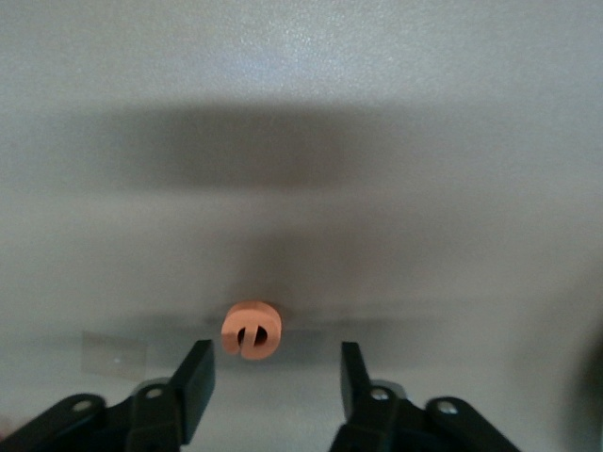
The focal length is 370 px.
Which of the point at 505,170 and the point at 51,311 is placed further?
the point at 51,311

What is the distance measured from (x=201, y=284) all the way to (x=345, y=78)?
101mm

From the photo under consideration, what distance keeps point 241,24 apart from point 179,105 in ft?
0.119

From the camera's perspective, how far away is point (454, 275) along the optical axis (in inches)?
6.09

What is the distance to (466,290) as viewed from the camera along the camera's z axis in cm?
15.7

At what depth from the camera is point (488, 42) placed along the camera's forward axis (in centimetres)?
12.6

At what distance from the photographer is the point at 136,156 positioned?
0.140m

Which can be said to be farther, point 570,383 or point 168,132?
point 570,383

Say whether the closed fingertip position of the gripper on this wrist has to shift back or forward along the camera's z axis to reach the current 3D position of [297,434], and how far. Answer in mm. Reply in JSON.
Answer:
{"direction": "forward", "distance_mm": 19}

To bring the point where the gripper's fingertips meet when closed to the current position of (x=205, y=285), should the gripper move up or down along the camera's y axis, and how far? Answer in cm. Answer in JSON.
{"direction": "up", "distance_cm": 3.5}

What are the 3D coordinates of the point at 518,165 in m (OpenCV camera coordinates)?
(0.083, -0.024, 0.140)

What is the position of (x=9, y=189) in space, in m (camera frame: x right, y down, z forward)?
(-0.117, -0.015, 0.144)

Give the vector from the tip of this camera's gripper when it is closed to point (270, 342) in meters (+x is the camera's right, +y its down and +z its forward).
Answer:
(-0.003, -0.011, -0.009)

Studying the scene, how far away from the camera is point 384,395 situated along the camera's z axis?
112 mm

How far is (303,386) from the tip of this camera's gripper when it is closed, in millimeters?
22

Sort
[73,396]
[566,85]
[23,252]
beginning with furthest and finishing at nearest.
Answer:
1. [23,252]
2. [566,85]
3. [73,396]

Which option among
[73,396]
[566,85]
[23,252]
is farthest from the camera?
[23,252]

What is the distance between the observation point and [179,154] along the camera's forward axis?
0.457ft

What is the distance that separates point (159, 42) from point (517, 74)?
0.128 meters

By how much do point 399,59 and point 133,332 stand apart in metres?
0.159

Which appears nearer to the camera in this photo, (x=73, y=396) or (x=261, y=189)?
(x=73, y=396)

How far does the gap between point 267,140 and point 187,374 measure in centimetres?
8.9

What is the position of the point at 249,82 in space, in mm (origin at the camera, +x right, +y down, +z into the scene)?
(-20, -52, 131)

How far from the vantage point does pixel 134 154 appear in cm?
14.0

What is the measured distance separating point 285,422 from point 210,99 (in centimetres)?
15.4

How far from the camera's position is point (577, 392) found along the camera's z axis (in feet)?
0.562

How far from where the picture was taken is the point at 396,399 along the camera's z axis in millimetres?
111
